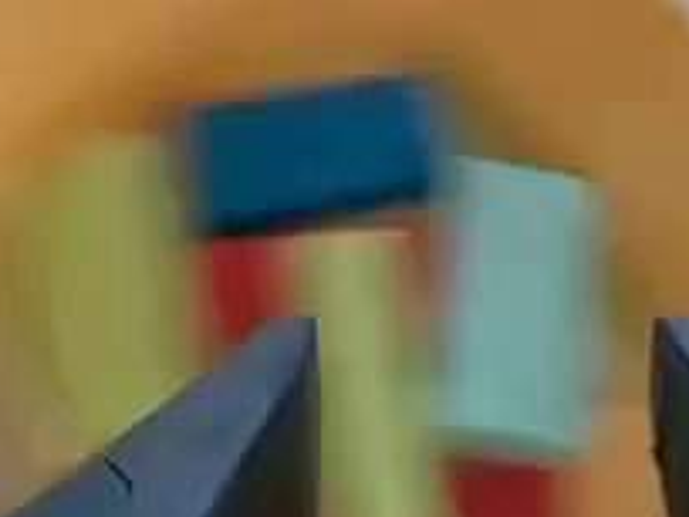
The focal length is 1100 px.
Question: What's the depth of the point at (197, 356) in this frame?
Answer: Around 21.0 cm.

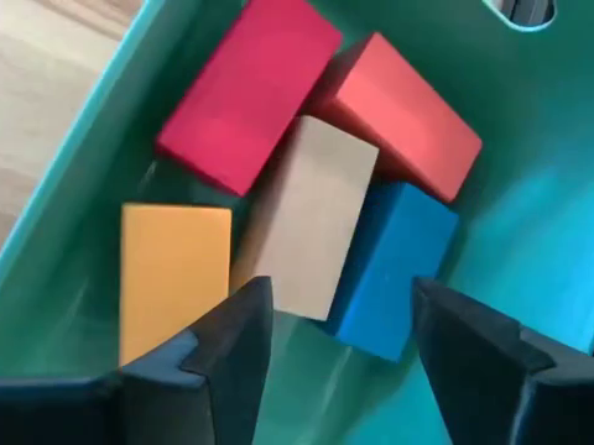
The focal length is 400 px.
Question: What's the depth of the point at (156, 260) in this frame?
Answer: Around 10.7 cm.

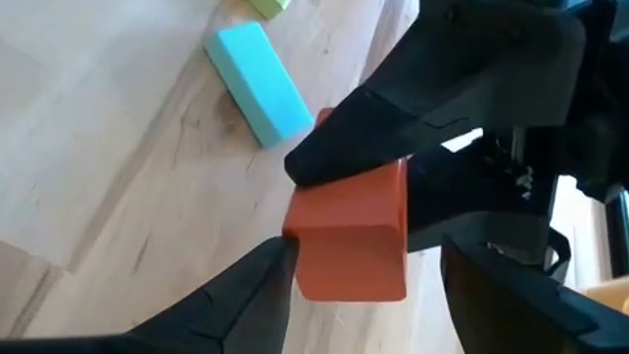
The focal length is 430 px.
Question: What's the depth of the point at (429, 321) in this frame?
Answer: Around 26.1 cm.

